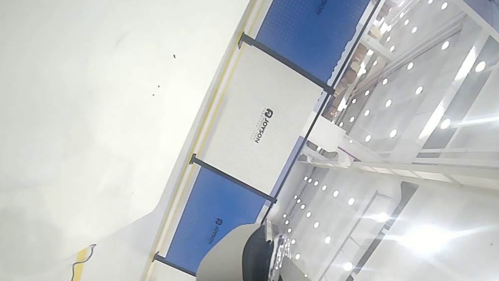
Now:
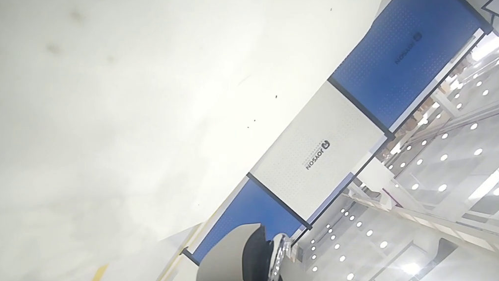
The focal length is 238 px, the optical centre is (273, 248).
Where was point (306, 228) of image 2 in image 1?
[271, 202]
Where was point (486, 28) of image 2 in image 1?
out of view
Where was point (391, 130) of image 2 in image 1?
[329, 84]
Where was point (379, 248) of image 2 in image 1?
[348, 205]
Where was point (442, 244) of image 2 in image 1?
[404, 187]
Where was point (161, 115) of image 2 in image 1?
[27, 89]
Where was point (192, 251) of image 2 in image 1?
[164, 254]
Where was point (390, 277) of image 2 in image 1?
[364, 230]
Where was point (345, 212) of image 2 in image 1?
[308, 179]
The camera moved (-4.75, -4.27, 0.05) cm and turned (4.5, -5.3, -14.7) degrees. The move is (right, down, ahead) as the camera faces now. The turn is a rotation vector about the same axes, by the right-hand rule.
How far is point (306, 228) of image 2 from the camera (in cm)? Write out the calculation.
In image 1: (271, 202)
Lens distortion: small
Corrected for the turn = (271, 202) rotated by (-4.5, 5.3, 14.7) degrees = (302, 225)
Shift in x = 302 - 306 = -4 px, too small to triangulate
Depth: about 319.1 cm
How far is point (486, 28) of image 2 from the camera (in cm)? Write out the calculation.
In image 1: out of view, so can't triangulate
Depth: about 221.4 cm
